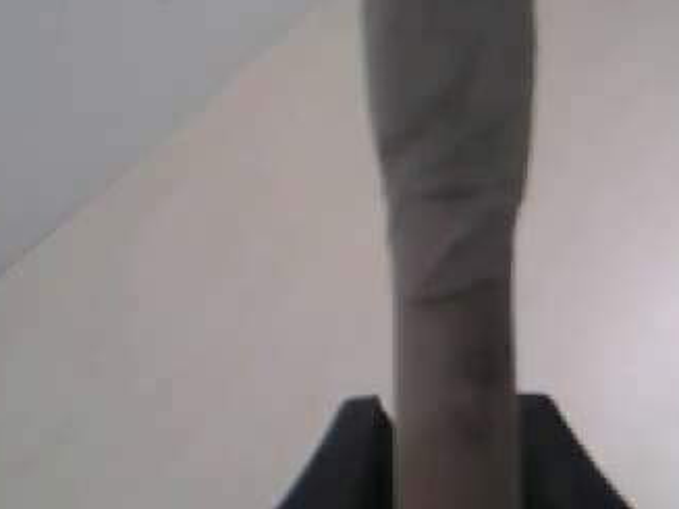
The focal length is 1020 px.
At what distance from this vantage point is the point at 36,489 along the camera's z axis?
453mm

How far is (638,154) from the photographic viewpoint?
603 millimetres

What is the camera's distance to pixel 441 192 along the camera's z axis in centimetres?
8.9

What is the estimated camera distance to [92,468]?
1.506ft

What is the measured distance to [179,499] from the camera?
0.437 m

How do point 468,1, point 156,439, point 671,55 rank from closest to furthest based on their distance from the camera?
point 468,1 → point 156,439 → point 671,55

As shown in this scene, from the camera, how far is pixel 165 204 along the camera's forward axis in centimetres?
62.6

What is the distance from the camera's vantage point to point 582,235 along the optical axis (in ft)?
1.784

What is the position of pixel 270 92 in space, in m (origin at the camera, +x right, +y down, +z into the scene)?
(-0.049, -0.116, 0.736)

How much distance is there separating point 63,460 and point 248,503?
0.091 metres

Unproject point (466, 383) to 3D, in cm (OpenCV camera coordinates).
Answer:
(1.1, 1.1, 8.9)

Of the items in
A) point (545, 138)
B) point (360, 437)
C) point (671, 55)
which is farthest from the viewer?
point (671, 55)

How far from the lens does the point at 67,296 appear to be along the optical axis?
1.863 ft

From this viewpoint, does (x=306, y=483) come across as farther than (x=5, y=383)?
No

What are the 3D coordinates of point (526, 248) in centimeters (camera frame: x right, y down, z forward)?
(10.0, -0.3, 54.2)

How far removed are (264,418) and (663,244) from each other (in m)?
0.227

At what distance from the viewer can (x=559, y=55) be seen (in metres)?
0.729

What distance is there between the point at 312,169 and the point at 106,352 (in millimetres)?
182

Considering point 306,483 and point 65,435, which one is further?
point 65,435

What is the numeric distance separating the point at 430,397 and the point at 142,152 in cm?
61.0

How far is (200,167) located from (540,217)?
0.737ft

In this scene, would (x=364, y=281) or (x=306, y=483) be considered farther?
(x=364, y=281)
